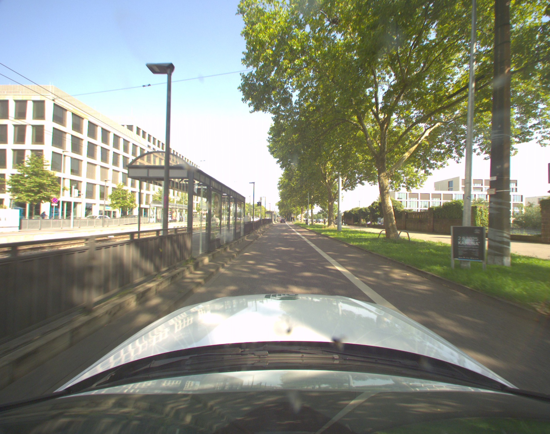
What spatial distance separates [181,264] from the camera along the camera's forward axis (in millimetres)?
5050

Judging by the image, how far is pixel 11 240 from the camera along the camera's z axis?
1005 cm

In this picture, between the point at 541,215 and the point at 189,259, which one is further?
the point at 541,215

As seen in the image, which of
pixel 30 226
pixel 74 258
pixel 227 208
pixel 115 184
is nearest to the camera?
pixel 74 258

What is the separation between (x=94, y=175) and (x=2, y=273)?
46981mm

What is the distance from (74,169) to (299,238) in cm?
4331

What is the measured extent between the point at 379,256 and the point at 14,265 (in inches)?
388

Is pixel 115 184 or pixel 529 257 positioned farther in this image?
pixel 115 184

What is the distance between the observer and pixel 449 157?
17665 millimetres

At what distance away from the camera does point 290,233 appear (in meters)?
20.7

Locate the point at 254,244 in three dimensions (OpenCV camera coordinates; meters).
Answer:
(-1.39, 1.64, 11.85)

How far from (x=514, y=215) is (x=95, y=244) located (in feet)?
276

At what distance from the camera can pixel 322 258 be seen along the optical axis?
24.5 feet

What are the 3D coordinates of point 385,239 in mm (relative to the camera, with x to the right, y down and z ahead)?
(6254, 1396, 12099)

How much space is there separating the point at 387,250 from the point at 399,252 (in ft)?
1.52

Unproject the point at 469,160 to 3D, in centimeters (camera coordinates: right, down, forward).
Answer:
(520, -149, 560)

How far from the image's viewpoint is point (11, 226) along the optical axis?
42.5 feet

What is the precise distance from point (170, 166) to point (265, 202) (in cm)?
2941

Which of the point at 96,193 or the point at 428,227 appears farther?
the point at 96,193

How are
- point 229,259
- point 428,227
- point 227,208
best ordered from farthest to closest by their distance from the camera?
point 428,227 > point 227,208 > point 229,259

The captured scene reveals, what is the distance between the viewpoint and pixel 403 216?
2638cm

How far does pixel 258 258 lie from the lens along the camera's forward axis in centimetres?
757

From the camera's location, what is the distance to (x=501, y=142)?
655 centimetres
